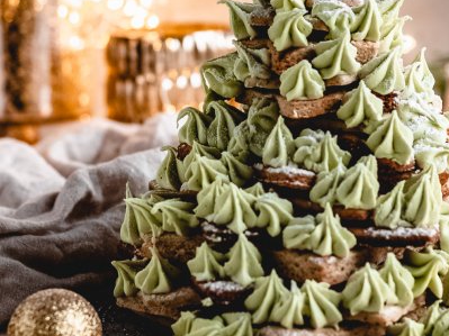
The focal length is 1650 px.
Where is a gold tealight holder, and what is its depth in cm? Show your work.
Location: (160, 67)
Edge pixels: (107, 99), (226, 29)
Apparent size = sqrt((226 - 107)**2 + (99 - 29)**2) = 138 px
True size ~ 10.6 cm
Depth = focal length * true size / apparent size = 1650 * 10.6 / 138 = 126.7 cm
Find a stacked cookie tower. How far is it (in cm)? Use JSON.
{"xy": [320, 188], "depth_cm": 81.9}
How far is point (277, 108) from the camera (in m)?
0.85
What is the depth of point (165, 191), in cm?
88.2
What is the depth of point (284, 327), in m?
0.81
